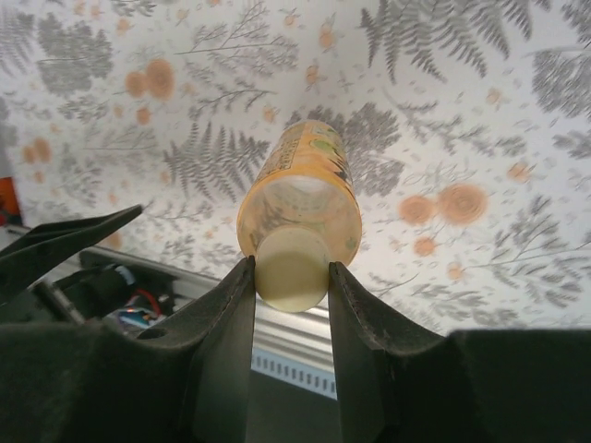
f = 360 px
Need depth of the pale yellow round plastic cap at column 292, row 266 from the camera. 140 millimetres.
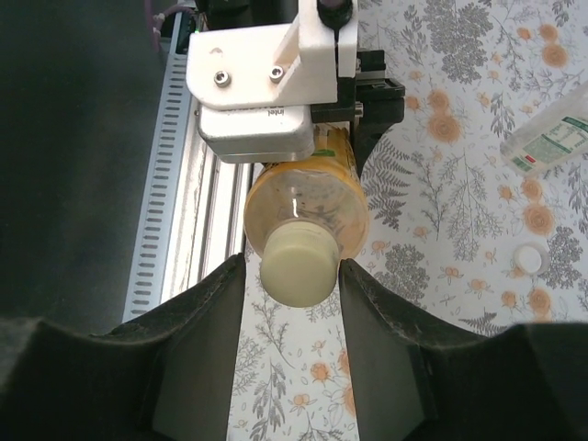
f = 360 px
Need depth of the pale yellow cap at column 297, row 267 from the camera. 135 millimetres.
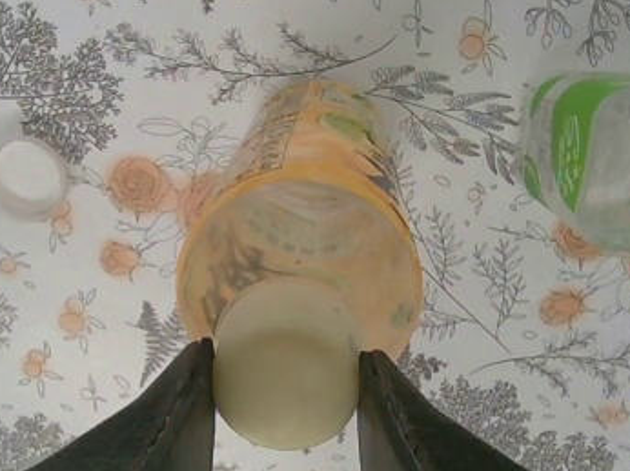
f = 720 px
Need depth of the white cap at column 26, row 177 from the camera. 344 millimetres.
